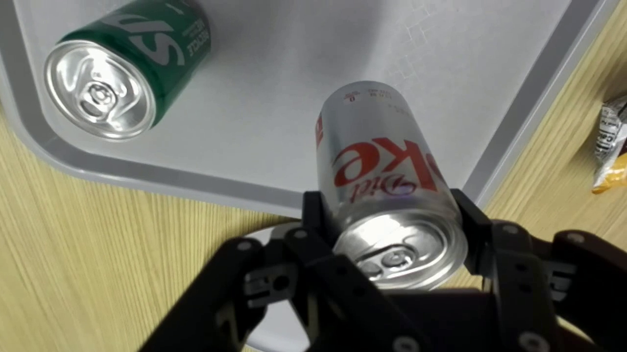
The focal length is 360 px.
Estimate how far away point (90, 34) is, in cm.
16.5
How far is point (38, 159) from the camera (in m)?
0.34
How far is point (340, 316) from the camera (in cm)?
8.1
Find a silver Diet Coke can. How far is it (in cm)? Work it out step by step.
Pixel: (382, 171)
Edge pixels: (322, 203), (441, 174)
Size in the image = √((441 - 322)² + (203 - 174)²) = 122 px
Actual size ≈ 5.0 cm
Depth = focal length · actual size / size in the image = 360 · 5.0 / 122 = 14.8 cm
